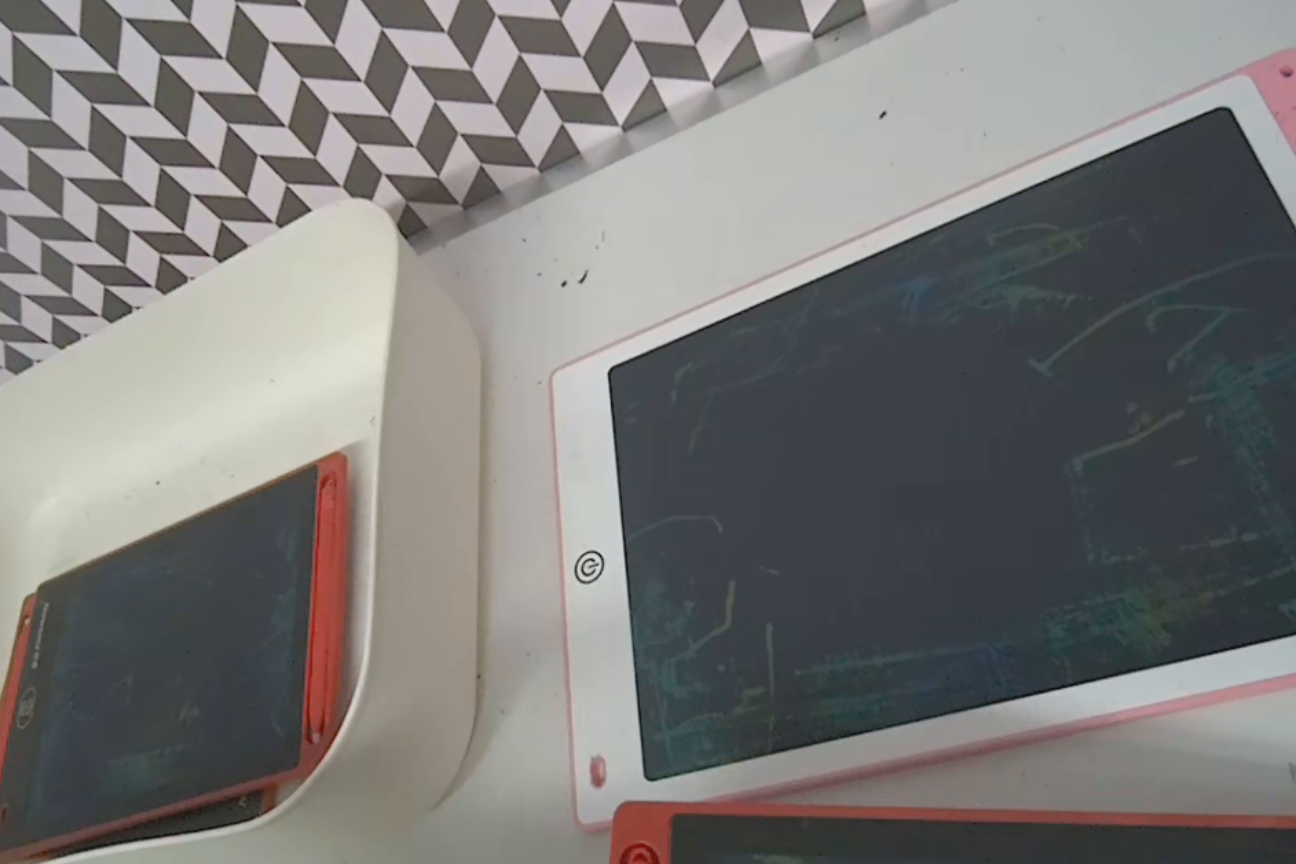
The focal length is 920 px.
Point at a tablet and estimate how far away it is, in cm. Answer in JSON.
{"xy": [1109, 450], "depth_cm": 28.9}
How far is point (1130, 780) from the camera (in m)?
0.253
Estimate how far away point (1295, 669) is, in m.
0.244
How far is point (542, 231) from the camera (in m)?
0.459
